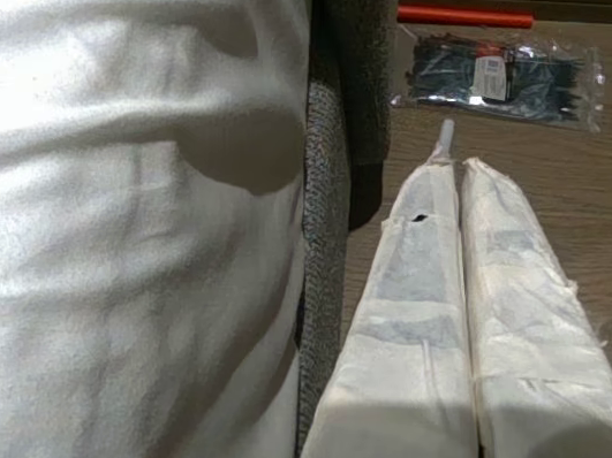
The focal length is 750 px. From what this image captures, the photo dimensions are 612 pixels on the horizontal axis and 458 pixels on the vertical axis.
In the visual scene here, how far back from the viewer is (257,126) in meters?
0.261

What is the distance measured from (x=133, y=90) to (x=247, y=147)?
0.072 meters

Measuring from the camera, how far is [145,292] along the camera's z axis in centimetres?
18.3

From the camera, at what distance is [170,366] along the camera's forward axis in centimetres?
19.1

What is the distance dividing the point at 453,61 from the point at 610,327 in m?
0.324

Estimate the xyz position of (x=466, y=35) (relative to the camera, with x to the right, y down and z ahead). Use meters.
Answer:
(0.176, -0.212, 0.809)

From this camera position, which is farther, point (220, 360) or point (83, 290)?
point (220, 360)

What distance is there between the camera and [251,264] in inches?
10.13

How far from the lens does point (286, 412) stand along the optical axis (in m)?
0.329

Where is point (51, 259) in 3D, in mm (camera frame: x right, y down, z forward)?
(-53, 7, 164)

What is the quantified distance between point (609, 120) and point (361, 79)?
0.389 metres

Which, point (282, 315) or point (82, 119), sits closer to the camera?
point (82, 119)

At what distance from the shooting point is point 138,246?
0.182 meters

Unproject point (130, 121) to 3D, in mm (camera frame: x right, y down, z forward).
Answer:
(-41, -26, 185)

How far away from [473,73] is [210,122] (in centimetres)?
63.1

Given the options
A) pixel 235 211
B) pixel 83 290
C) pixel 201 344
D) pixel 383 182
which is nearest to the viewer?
pixel 83 290

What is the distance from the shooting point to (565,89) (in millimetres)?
779

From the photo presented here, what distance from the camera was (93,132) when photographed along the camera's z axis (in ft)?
0.581

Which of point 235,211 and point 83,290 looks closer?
point 83,290

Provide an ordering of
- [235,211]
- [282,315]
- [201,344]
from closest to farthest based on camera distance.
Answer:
1. [201,344]
2. [235,211]
3. [282,315]

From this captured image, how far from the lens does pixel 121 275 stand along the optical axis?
0.177m

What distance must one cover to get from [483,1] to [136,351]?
2.374 ft

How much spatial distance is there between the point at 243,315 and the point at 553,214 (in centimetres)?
55.9
